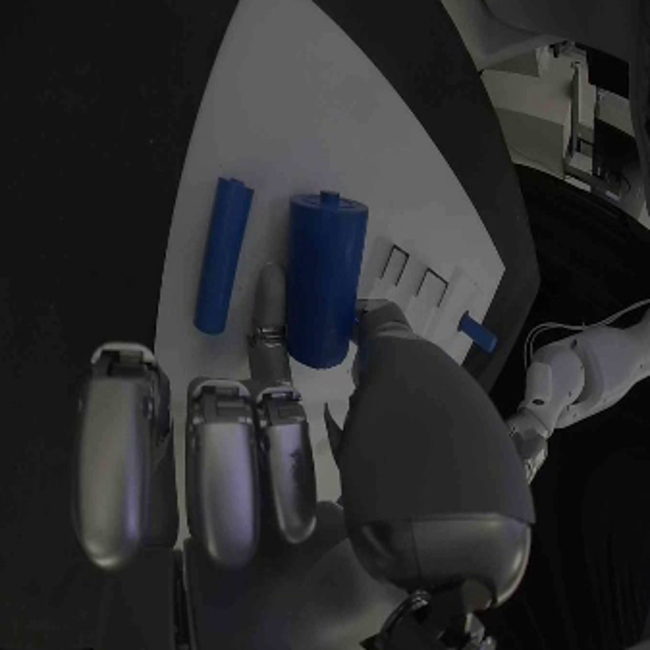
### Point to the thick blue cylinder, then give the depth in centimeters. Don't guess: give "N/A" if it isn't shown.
(325, 274), 11 centimetres

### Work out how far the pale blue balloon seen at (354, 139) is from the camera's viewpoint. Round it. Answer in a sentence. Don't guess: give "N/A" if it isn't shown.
N/A

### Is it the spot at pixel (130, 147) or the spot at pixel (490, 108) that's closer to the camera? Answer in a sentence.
The spot at pixel (130, 147) is closest.

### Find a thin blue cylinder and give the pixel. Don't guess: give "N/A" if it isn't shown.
(222, 251)

